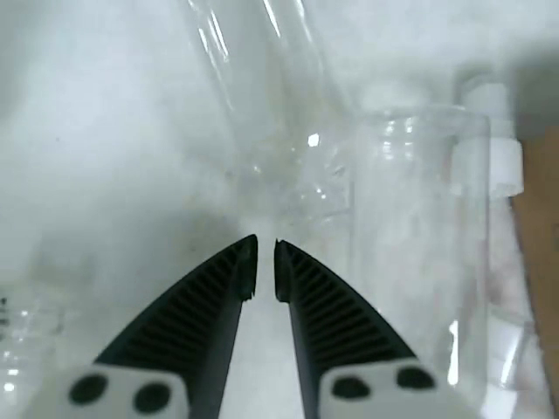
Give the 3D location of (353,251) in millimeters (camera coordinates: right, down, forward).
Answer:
(25, 16, 151)

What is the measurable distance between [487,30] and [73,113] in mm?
173

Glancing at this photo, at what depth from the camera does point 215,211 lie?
14.5cm

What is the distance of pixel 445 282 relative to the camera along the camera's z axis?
15.6 centimetres

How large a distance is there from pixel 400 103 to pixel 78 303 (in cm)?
14.2

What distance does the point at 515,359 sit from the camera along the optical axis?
156 millimetres

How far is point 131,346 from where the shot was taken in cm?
8.7

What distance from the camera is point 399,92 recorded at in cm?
16.2

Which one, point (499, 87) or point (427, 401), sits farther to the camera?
point (499, 87)

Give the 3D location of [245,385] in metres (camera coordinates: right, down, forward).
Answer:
(-0.015, 0.062, 0.139)

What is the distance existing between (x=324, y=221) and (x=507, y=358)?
0.296ft

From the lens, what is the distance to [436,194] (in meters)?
0.16

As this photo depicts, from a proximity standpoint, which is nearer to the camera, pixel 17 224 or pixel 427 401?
pixel 427 401

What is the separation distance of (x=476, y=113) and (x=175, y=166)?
0.12 metres

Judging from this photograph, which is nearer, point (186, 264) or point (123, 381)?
point (123, 381)

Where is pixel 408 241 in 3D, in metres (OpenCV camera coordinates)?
(0.048, 0.012, 0.156)

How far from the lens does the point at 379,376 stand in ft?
0.26

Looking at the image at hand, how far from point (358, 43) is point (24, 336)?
6.44 inches

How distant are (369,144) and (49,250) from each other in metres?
0.12

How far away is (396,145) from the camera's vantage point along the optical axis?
0.523 ft

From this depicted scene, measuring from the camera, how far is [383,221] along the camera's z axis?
15.5 centimetres
